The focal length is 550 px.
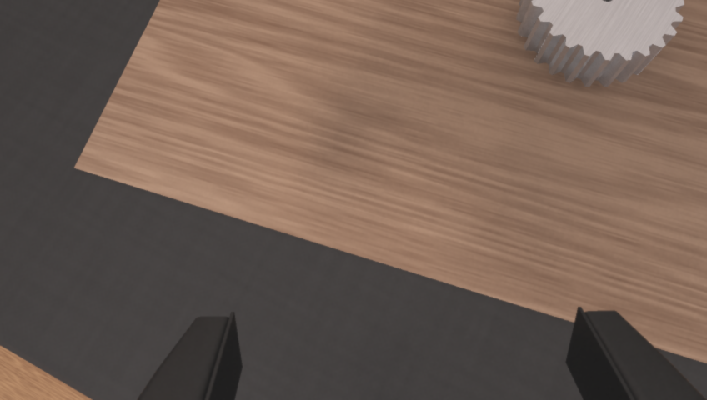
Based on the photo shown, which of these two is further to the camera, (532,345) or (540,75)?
(540,75)

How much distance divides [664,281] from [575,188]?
4.0 cm

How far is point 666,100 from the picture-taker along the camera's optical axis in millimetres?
199

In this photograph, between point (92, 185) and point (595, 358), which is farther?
point (92, 185)

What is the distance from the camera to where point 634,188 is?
0.188 metres

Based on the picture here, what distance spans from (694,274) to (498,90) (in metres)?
0.089

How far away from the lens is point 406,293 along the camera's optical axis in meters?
0.177

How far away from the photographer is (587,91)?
0.200 m

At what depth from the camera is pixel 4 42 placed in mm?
208

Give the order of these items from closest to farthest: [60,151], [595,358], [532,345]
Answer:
[595,358], [532,345], [60,151]

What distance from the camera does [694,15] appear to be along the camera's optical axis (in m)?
0.210

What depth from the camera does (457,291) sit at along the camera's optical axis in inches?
6.99

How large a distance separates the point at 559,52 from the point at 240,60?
0.377 ft

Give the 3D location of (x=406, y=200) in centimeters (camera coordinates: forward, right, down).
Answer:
(18.7, 1.8, 0.0)

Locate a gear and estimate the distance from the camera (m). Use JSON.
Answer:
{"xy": [598, 35], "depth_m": 0.187}

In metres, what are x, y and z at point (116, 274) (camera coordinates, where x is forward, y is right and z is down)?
(0.180, -0.078, 0.024)

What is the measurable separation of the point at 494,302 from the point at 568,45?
0.295ft

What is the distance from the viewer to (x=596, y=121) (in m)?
0.196
